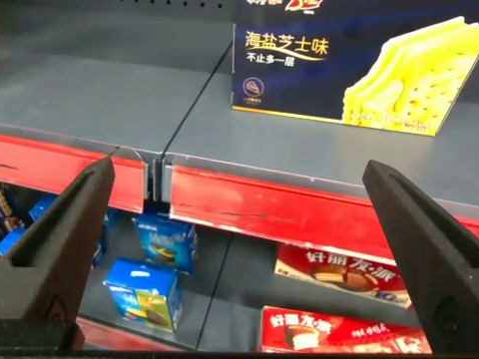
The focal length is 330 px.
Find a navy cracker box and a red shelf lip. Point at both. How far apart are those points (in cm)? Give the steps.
Navy cracker box: pixel (357, 63), depth ~ 25.5 cm
Red shelf lip: pixel (38, 165), depth ~ 27.5 cm
Offset in the image plane ~ 27.3 cm
Depth offset = 27.5 - 25.5 = 2.0 cm
Total distance = sqrt(offset in the image plane**2 + depth offset**2) = sqrt(27.3**2 + 2.0**2) = 27.4 cm
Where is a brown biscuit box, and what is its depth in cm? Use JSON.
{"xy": [369, 278], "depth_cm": 56.7}
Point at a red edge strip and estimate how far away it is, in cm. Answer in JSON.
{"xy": [291, 214], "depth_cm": 23.8}
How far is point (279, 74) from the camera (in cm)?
27.4
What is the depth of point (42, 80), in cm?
33.7
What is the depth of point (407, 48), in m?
0.24
